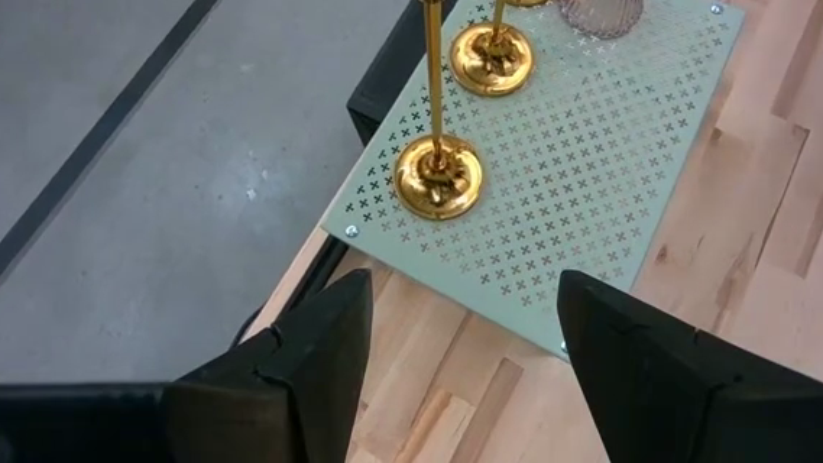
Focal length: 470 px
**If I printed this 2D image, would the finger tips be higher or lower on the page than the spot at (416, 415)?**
higher

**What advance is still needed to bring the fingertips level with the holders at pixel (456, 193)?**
0.226 meters

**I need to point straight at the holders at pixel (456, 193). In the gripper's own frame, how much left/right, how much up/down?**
0.012 meters right, 0.051 meters down

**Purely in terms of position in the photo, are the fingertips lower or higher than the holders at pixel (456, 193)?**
lower

